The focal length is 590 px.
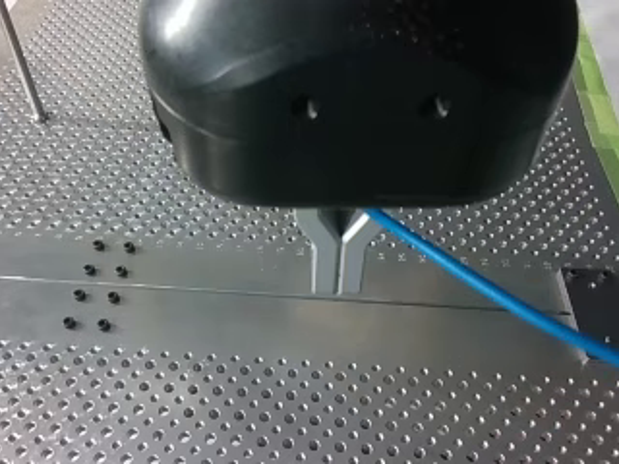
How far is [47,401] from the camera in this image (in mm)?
460

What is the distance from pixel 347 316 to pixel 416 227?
0.446 feet

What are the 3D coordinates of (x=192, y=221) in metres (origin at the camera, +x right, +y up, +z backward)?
(-0.120, 0.011, -0.599)

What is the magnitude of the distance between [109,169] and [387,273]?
326 mm

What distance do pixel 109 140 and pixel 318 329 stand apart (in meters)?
0.348

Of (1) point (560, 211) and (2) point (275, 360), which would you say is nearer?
(2) point (275, 360)

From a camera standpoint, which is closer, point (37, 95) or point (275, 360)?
point (275, 360)

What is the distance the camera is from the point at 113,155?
0.662 metres

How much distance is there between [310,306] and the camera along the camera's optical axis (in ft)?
1.752

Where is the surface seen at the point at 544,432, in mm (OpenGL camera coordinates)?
(184, -157, -462)

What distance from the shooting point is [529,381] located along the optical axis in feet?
1.612

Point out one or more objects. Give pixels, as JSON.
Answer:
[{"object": "cable", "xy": [505, 304]}]

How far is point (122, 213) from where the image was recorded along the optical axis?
0.602m

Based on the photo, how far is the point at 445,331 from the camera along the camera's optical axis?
1.712 feet

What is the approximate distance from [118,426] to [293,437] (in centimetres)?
13.5

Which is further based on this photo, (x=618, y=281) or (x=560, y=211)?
(x=560, y=211)

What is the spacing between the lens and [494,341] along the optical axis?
517 mm

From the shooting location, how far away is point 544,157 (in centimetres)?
68.7
